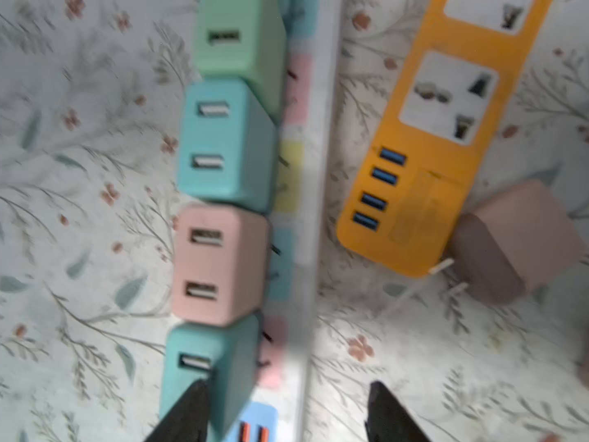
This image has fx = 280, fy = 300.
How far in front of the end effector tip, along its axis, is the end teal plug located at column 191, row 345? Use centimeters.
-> 1.1 cm.
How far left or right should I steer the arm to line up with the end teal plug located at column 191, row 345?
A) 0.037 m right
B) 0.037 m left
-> B
